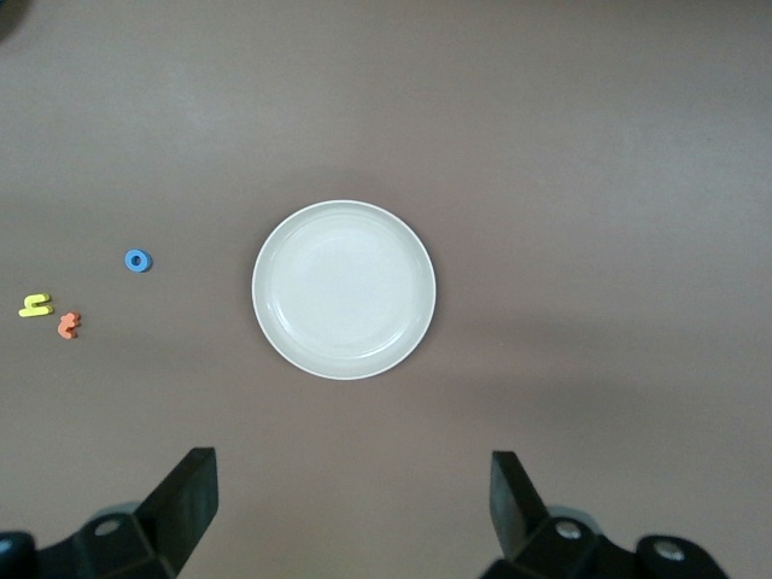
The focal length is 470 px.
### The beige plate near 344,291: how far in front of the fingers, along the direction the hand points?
36.8 cm

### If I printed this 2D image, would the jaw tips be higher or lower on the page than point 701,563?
Higher

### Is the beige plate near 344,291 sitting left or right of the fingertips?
Left

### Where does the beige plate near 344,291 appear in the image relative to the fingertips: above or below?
Above

